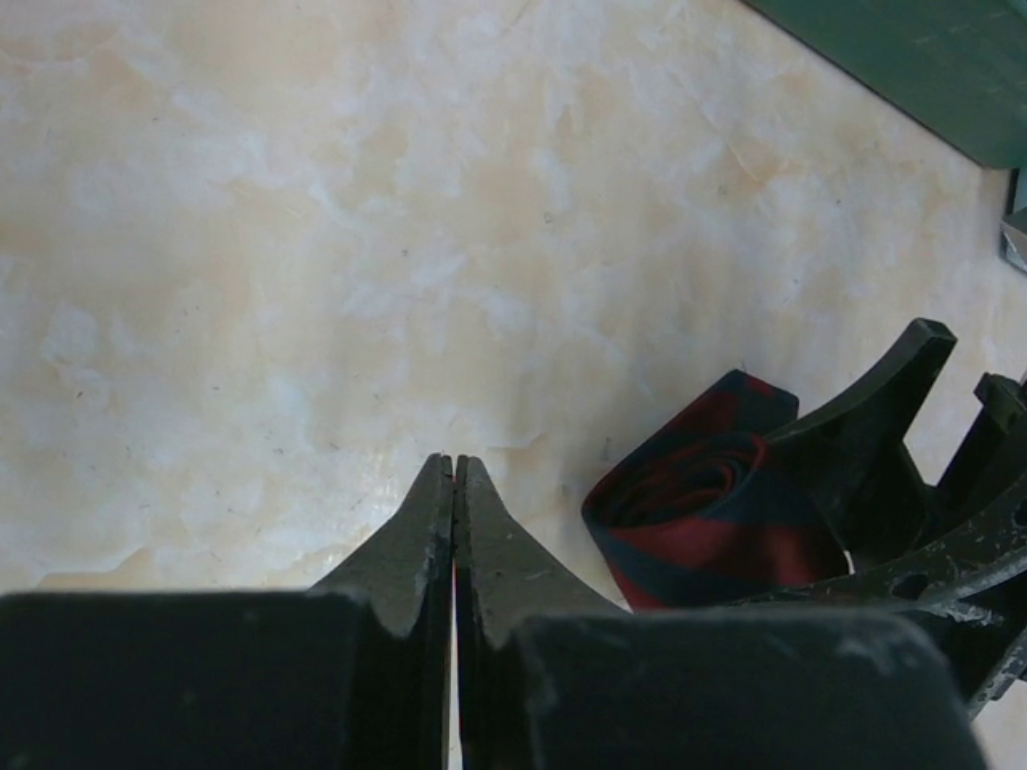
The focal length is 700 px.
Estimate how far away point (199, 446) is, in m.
0.214
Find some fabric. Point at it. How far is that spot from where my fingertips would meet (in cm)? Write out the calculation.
Where the fingertips would meet: at (454, 475), depth ≈ 14.9 cm
Fabric: at (710, 530), depth ≈ 24.0 cm
Ahead = object depth − fingertip depth = 24.0 − 14.9 = 9.1 cm
Right of the fingertips ≈ 8.9 cm
Down from the fingertips ≈ 3.1 cm
Distance = √(ahead² + right² + down²) = √(9.1² + 8.9² + 3.1²) = 13.1 cm
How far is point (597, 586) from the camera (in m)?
0.291
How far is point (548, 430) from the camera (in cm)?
27.6
